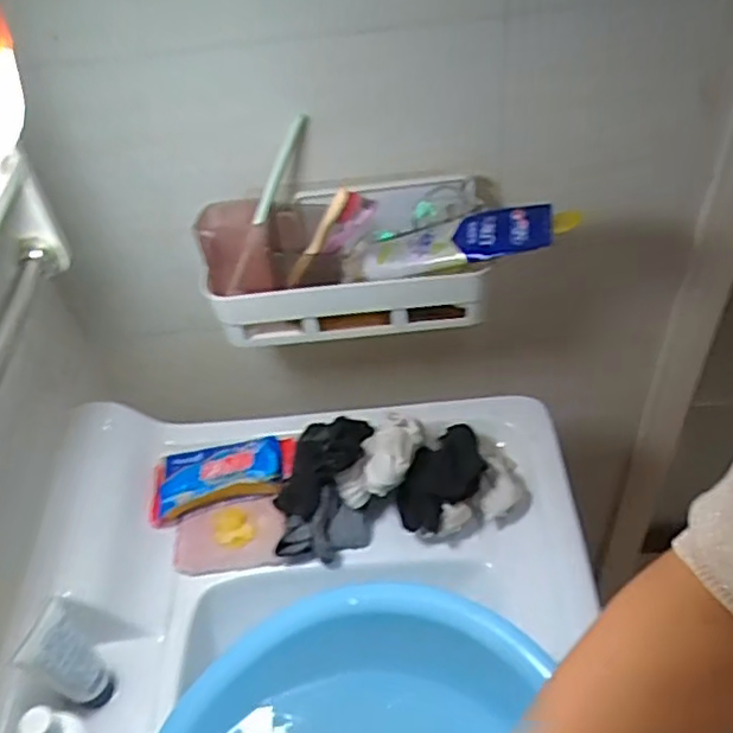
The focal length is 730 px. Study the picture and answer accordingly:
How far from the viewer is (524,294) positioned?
2.479ft

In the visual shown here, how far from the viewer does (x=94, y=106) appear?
0.666m

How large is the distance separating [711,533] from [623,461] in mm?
708

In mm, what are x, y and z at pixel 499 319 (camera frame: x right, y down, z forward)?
(144, -50, 781)

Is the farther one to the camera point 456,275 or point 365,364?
point 365,364

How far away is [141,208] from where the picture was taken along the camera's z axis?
0.721m

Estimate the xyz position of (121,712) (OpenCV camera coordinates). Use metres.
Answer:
(-0.214, 0.303, 0.633)

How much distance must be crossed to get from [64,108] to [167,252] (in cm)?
16.6

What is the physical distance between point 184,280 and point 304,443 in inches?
9.62

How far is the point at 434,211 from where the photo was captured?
678 mm

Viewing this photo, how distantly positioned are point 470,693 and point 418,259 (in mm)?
358

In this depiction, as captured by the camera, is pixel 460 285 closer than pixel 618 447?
Yes

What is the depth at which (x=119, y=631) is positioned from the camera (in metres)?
0.633

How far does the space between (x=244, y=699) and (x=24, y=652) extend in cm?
17.0

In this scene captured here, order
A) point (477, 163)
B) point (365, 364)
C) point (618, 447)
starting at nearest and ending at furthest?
point (477, 163), point (365, 364), point (618, 447)

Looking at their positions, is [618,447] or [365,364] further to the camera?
[618,447]

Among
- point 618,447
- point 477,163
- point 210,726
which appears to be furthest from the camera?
point 618,447

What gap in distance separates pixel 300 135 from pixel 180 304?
0.249 m

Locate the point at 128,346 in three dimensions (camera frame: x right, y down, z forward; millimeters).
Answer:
(-263, -22, 803)

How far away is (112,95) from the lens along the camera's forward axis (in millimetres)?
643

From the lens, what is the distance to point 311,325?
649 millimetres

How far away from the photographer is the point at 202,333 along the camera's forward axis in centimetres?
81.4

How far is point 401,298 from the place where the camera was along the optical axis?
24.68 inches
